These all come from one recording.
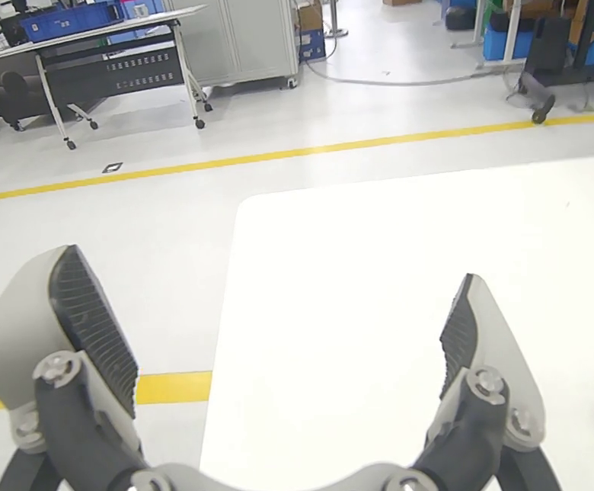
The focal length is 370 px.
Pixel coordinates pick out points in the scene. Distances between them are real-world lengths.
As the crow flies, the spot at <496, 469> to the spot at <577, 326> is 0.33 m.
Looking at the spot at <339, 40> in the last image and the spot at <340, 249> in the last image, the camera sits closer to the spot at <340, 249> in the last image.
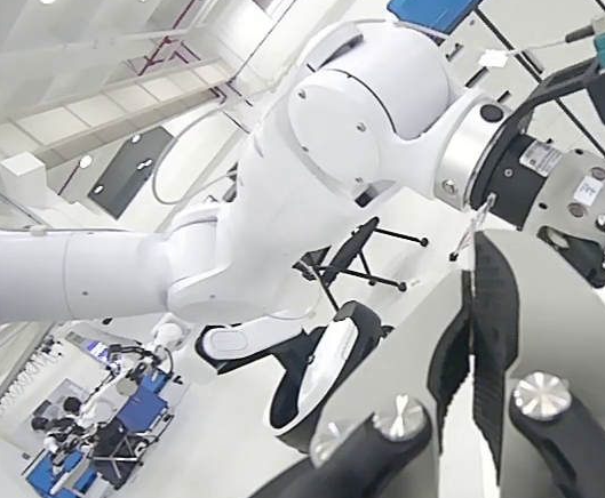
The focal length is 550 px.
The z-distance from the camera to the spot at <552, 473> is 0.07 m.
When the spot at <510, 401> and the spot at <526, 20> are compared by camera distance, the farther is the spot at <526, 20>.
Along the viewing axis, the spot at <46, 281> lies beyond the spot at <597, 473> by 0.49 m.
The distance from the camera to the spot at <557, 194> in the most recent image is 0.31 m.
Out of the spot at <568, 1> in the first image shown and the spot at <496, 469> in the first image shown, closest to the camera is the spot at <496, 469> in the first image shown.
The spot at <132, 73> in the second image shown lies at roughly 6.40 m from the camera.
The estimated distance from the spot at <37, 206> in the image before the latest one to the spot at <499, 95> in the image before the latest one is 2.97 m.
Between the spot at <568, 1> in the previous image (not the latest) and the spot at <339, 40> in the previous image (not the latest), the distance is 2.16 m.
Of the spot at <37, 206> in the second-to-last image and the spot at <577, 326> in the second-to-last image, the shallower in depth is the spot at <577, 326> in the second-to-last image.
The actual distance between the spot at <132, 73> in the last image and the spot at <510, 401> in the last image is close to 6.81 m.
